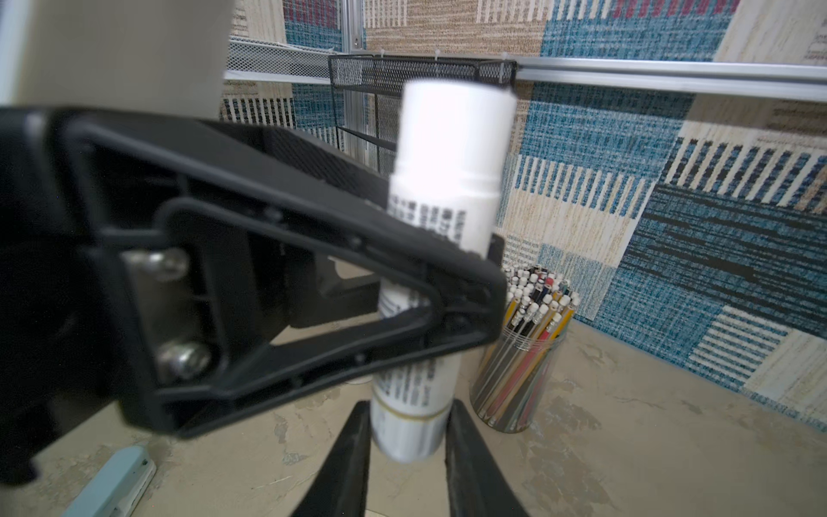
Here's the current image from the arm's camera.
the upright white glue stick at (447, 179) camera distance - 6 cm.
tool-frame planar fingertip move to the upright white glue stick at (447, 179) - Right: 1 cm / up: 7 cm.
